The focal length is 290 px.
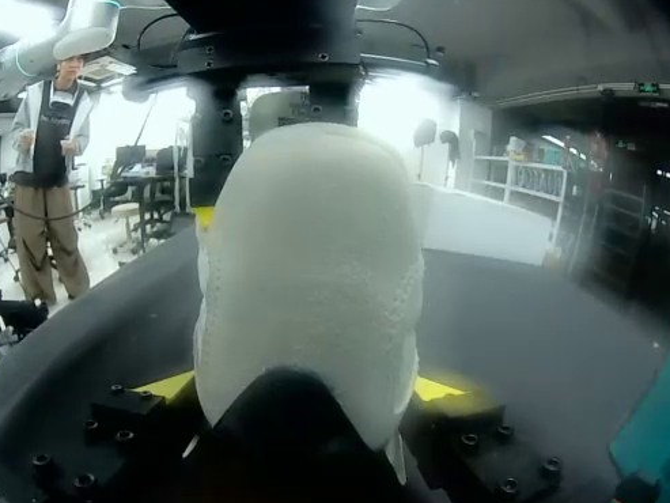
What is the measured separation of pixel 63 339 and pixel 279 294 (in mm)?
189

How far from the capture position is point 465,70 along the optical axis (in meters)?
4.120

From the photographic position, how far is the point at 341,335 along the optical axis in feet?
0.211

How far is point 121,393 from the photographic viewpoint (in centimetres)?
6.0

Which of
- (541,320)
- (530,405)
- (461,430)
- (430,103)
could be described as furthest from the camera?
(430,103)

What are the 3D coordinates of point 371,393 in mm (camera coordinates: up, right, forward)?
(-36, 10, 68)

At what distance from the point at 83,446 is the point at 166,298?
18.6 centimetres

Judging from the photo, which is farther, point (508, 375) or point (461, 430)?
point (508, 375)

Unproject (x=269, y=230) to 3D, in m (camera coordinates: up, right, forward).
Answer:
(0.005, -0.015, 0.064)

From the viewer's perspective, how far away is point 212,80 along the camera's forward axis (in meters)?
0.101

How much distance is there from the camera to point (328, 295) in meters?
0.064

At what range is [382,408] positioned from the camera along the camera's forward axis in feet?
0.227

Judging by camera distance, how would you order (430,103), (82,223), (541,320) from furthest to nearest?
1. (430,103)
2. (82,223)
3. (541,320)

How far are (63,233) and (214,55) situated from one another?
6.058ft

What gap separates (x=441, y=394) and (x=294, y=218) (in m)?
0.072

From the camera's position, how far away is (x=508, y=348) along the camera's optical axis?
195 mm

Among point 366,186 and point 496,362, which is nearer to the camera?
point 366,186

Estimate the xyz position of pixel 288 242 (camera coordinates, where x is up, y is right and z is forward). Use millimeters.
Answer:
(2, -10, 64)

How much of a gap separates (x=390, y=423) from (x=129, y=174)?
2.220 m

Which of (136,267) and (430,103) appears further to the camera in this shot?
(430,103)

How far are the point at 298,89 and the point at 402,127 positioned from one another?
495.1 cm

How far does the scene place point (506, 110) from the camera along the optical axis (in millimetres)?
4179

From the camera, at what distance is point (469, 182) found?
15.796 ft
